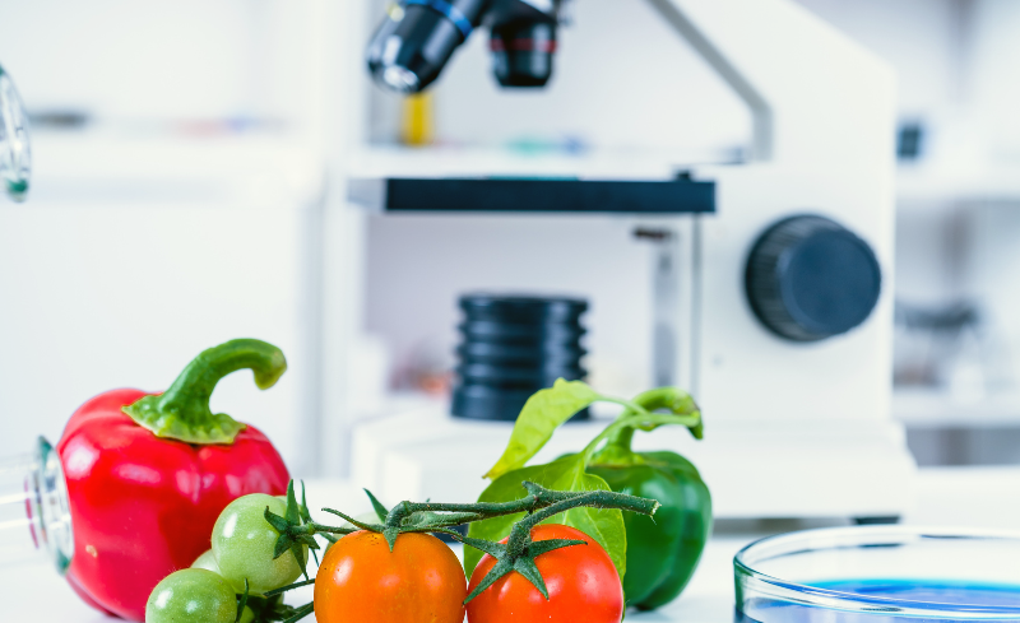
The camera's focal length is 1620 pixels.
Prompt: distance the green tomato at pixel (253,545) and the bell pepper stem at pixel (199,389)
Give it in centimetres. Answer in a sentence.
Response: Between the green tomato at pixel (253,545) and the bell pepper stem at pixel (199,389), the distance is 7.1 centimetres.

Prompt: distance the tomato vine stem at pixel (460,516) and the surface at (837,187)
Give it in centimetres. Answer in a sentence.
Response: Between the tomato vine stem at pixel (460,516) and the surface at (837,187), the distance is 34.6 centimetres.

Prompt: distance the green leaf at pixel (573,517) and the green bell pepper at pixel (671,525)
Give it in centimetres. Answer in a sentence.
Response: Between the green leaf at pixel (573,517) and the green bell pepper at pixel (671,525), the distance is 6.3 centimetres.

